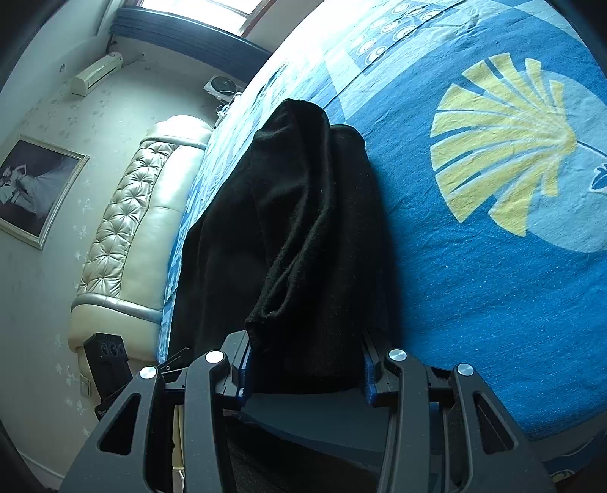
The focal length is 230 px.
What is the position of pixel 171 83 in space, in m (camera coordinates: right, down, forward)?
(-1.600, -2.015, 1.833)

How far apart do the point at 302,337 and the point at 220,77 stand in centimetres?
304.9

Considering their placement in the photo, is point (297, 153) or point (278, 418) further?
point (278, 418)

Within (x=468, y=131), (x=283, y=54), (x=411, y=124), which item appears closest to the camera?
(x=468, y=131)

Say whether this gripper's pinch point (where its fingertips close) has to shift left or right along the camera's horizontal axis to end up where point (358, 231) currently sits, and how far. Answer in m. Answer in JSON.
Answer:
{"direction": "right", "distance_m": 0.021}

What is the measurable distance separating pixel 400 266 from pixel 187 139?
1.837 meters

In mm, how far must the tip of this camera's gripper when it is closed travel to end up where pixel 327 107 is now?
218

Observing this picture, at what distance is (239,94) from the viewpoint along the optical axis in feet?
5.915

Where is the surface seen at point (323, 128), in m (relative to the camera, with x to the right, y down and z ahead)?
(0.010, -0.073, 0.121)

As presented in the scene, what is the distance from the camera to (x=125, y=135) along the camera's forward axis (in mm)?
1375

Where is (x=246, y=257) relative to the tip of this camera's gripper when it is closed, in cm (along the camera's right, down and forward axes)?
(-4.6, -3.4, 4.3)

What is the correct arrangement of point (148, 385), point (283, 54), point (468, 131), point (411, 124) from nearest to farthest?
point (148, 385), point (468, 131), point (411, 124), point (283, 54)

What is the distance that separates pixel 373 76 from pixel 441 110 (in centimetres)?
10.6

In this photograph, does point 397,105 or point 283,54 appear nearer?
point 397,105

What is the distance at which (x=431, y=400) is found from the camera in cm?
6.0

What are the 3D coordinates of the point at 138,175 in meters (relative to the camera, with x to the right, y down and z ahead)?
(-1.126, -0.521, 1.191)

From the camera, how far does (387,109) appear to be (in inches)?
5.68

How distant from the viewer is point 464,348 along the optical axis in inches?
2.87

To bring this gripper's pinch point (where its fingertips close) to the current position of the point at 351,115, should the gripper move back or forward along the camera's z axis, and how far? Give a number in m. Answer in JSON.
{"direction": "forward", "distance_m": 0.051}

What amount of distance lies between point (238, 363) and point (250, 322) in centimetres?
1.7

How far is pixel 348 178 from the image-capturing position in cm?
11.0

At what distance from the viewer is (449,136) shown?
0.099m

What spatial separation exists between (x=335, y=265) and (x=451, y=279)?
52 mm

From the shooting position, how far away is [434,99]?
0.111 meters

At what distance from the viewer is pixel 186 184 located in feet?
4.309

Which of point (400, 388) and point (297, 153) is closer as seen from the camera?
point (400, 388)

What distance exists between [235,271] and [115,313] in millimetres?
1104
